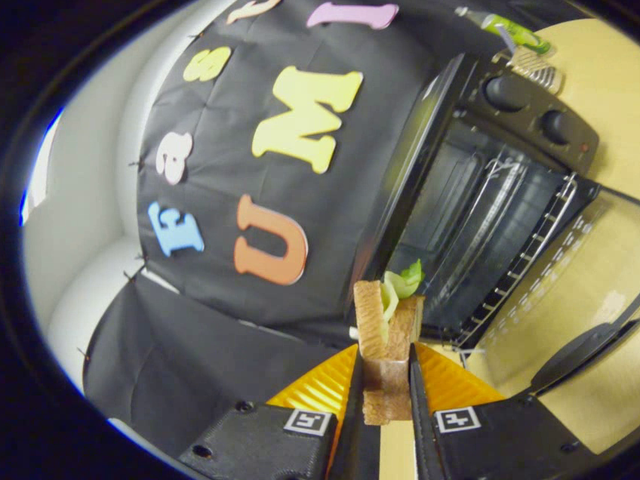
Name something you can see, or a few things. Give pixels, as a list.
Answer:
- green tube (512,29)
- white wall (93,199)
- dark handle (587,354)
- wire rack (527,253)
- black toaster oven (500,192)

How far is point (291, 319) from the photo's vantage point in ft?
3.291

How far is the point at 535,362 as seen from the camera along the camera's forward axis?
0.149 m

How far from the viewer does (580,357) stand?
94 mm

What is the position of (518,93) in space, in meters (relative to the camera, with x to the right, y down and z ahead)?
(0.134, -0.135, 0.107)

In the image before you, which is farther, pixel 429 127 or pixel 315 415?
pixel 429 127

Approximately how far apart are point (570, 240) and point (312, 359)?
0.946 m

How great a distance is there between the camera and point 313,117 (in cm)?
67.2

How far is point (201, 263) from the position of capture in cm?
111.5

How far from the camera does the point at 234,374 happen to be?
2.644 ft

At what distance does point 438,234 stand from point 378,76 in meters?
0.546

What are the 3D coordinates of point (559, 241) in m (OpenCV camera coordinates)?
(0.248, -0.003, 0.170)

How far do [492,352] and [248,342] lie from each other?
0.935 meters

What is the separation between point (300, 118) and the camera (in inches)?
27.32

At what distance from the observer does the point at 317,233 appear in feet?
2.618

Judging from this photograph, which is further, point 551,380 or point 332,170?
point 332,170

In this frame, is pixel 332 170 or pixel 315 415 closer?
pixel 315 415

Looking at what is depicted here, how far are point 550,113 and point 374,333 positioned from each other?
9.21 inches
